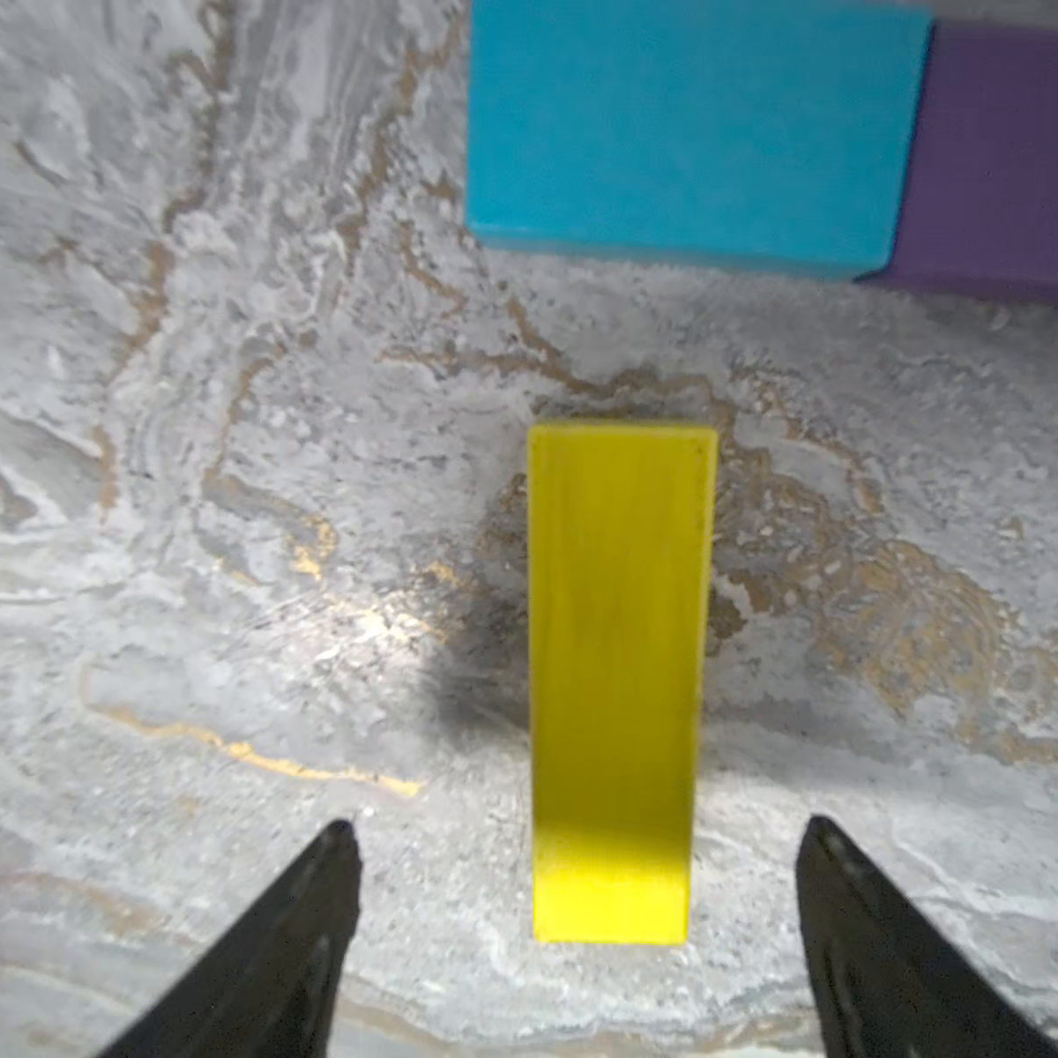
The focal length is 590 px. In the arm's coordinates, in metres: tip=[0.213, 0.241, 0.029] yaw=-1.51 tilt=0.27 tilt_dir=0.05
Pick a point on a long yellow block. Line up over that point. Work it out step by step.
Long yellow block: pixel (618, 679)
Where the gripper would land: (591, 835)
Gap right in the picture ≈ 0.005 m
Gap up in the picture ≈ 0.027 m
Picture right, in the arm's axes = (cos(yaw), sin(yaw)) = (cos(-1.51), sin(-1.51)) = (0.061, -0.998)
Picture up, in the arm's axes = (-sin(yaw), cos(yaw)) = (0.998, 0.061)
Move = gap right × picture right + gap up × picture up = 0.005 × (0.061, -0.998) + 0.027 × (0.998, 0.061) = (0.027, -0.003) m
New position = tip + move = (0.213, 0.241) + (0.027, -0.003) = (0.240, 0.238) m
Length of the move = √(0.027² + (-0.003)²) = 0.027 m
Lined up to begin with (within 0.02 m)? 0.027 ≥ 0.02, so no
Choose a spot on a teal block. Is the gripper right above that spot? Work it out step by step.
Teal block: pixel (690, 137)
Where the gripper would land: (591, 835)
Gap right in the picture ≈ 0.013 m
Gap up in the picture ≈ 0.100 m
Picture right, in the arm's axes = (cos(yaw), sin(yaw)) = (cos(-1.51), sin(-1.51)) = (0.061, -0.998)
Picture up, in the arm's axes = (-sin(yaw), cos(yaw)) = (0.998, 0.061)
Move = gap right × picture right + gap up × picture up = 0.013 × (0.061, -0.998) + 0.100 × (0.998, 0.061) = (0.101, -0.007) m
New position = tip + move = (0.213, 0.241) + (0.101, -0.007) = (0.314, 0.234) m
Length of the move = √(0.101² + (-0.007)²) = 0.101 m
Lined up (within 0.02 m)? 0.101 ≥ 0.02, so no
